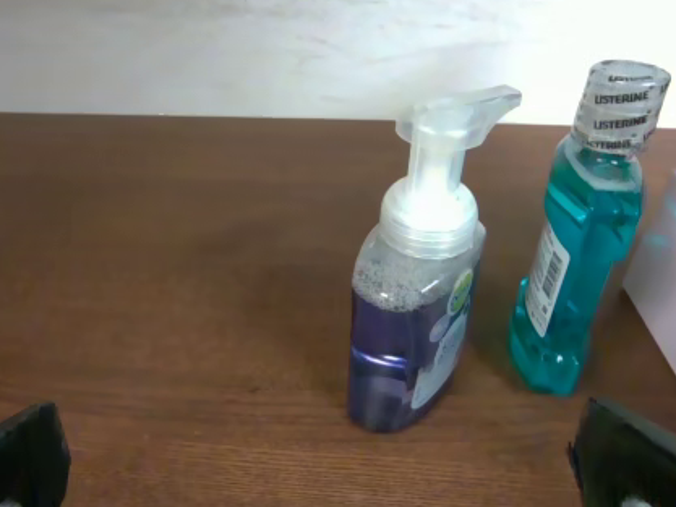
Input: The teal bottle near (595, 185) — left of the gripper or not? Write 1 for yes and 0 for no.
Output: 0
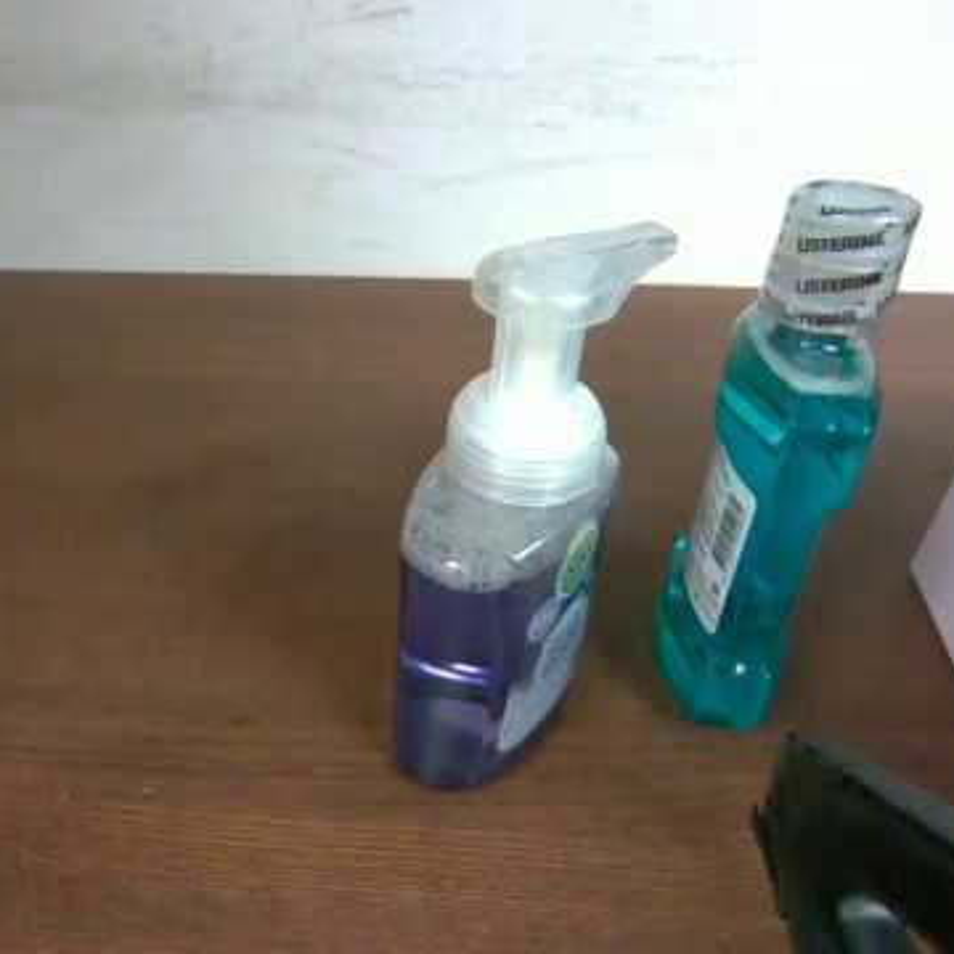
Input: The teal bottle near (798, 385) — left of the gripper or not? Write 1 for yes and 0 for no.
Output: 0
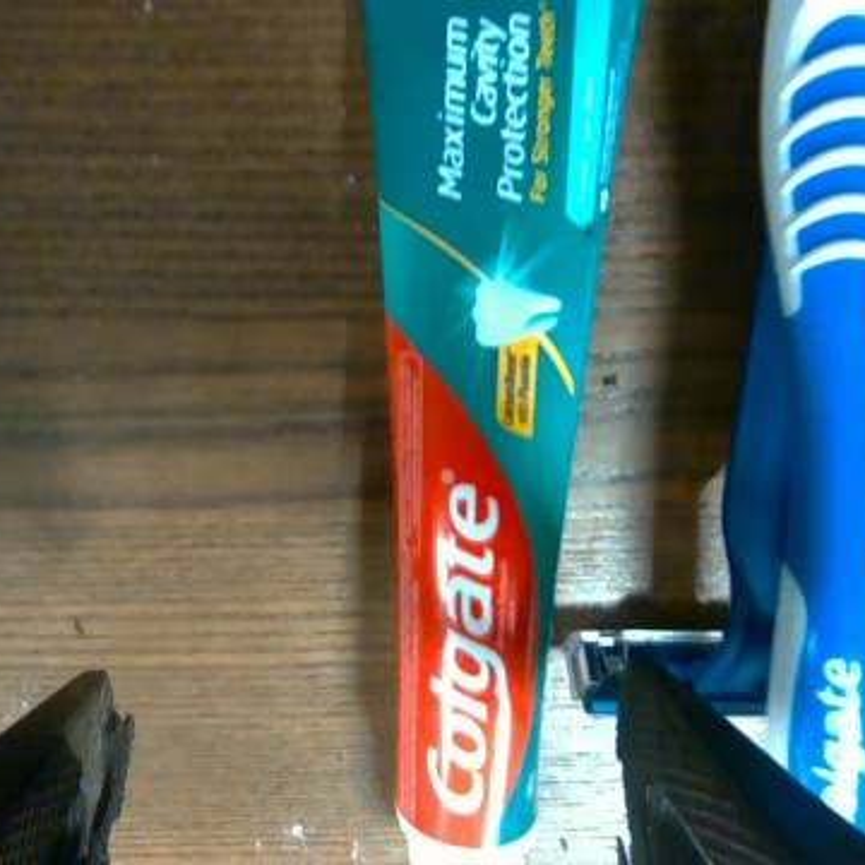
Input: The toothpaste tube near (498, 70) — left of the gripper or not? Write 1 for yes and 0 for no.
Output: 0
